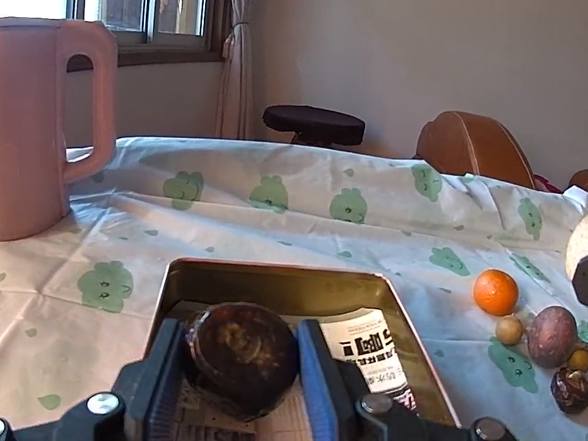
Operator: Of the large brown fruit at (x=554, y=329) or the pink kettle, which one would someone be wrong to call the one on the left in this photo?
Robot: The large brown fruit.
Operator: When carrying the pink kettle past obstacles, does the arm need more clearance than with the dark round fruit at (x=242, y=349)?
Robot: Yes.
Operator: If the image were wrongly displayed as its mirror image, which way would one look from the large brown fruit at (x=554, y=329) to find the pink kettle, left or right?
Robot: Right.
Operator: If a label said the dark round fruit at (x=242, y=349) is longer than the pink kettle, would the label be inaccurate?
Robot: Yes.
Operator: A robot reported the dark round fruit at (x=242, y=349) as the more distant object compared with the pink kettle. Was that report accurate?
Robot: No.
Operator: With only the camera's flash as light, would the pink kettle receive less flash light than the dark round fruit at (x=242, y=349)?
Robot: Yes.
